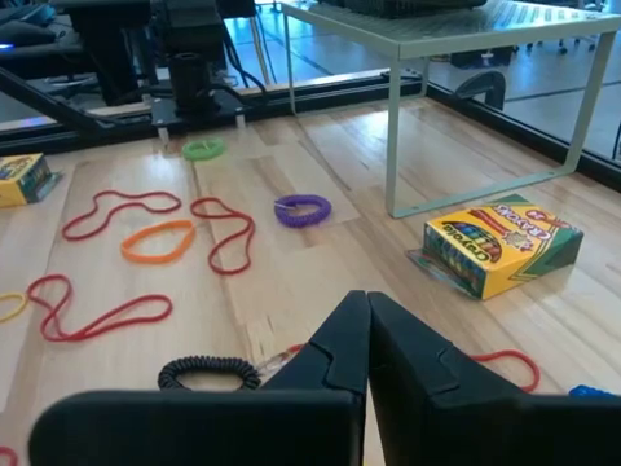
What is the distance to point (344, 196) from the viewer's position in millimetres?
428

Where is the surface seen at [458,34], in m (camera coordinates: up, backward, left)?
(0.155, -0.322, -0.116)

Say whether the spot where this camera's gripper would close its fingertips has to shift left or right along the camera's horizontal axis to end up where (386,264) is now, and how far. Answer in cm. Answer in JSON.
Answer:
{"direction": "right", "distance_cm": 4.5}

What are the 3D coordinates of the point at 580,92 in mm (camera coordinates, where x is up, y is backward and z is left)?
(1128, -3247, -2172)

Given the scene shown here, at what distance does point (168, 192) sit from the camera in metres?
0.459

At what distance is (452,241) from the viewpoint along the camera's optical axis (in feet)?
1.018

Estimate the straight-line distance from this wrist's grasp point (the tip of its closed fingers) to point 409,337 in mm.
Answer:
32

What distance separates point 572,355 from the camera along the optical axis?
249 millimetres

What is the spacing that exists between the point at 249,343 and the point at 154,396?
25.0cm

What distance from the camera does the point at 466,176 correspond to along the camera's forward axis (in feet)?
1.477

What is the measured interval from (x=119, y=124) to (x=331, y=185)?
32.8cm

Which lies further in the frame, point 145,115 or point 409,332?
point 145,115

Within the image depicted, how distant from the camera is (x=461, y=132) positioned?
21.73 inches

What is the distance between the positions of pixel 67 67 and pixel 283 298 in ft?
2.845

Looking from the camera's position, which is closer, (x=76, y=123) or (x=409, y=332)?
(x=409, y=332)

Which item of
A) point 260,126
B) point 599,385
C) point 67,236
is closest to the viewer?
point 599,385

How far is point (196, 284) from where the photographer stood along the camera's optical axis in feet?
1.084

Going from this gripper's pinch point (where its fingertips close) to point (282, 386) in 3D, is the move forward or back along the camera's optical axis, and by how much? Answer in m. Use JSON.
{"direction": "back", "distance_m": 0.049}

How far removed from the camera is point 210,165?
51.0 cm

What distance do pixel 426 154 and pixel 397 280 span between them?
0.776ft

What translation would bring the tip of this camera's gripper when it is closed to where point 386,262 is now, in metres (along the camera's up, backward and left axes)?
(-0.004, -0.227, -0.045)

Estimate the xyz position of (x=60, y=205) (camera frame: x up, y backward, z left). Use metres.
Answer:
(0.029, -0.452, 0.261)

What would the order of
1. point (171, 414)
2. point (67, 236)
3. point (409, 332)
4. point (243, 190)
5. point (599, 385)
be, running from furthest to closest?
1. point (243, 190)
2. point (67, 236)
3. point (599, 385)
4. point (409, 332)
5. point (171, 414)

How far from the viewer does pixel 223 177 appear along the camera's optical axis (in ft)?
1.579

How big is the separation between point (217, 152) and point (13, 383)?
341 mm

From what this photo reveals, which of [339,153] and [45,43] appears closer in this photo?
[339,153]

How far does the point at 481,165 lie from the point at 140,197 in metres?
0.377
